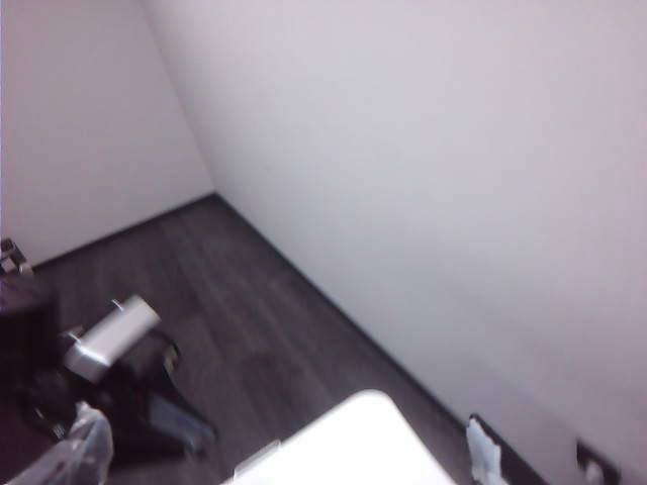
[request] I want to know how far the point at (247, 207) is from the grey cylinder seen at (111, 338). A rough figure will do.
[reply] Straight line: 2.6 m.
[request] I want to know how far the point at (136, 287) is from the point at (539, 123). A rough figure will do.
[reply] Straight line: 2.7 m.
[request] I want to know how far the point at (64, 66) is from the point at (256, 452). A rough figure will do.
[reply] Straight line: 2.4 m.
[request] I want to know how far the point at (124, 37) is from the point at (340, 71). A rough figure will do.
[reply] Straight line: 2.2 m.
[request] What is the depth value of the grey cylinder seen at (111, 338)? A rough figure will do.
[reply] Roughly 0.3 m.
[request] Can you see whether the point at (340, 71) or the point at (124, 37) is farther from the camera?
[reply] That would be the point at (124, 37).
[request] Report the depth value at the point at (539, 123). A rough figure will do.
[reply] Approximately 0.7 m.
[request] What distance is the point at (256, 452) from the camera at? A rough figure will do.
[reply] Its depth is about 1.6 m.
